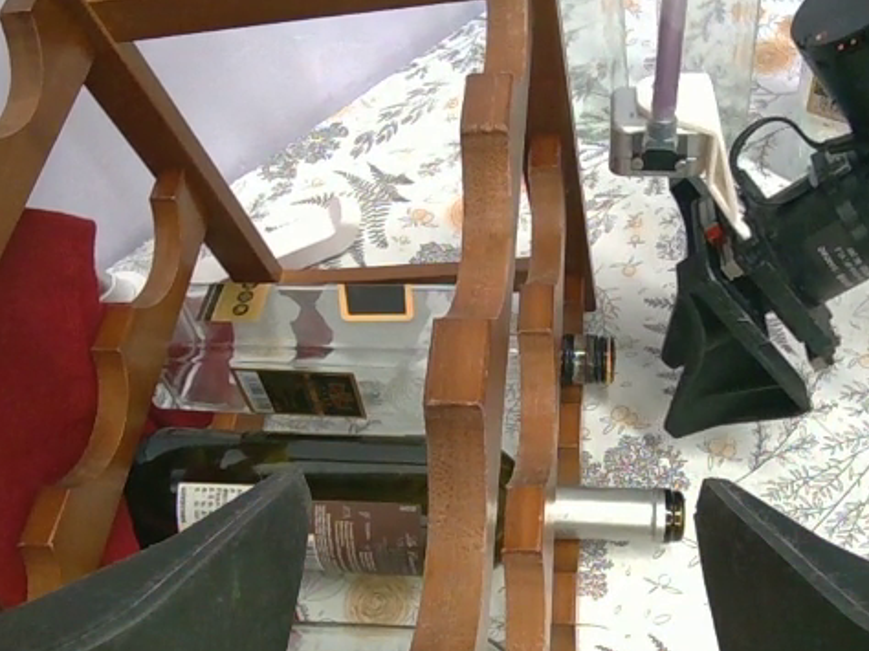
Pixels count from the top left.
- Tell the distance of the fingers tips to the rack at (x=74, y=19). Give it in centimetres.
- 32.6 cm from the fingertips.
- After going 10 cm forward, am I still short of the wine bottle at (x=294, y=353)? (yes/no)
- Yes
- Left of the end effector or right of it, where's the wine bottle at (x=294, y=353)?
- Going by the photo, left.
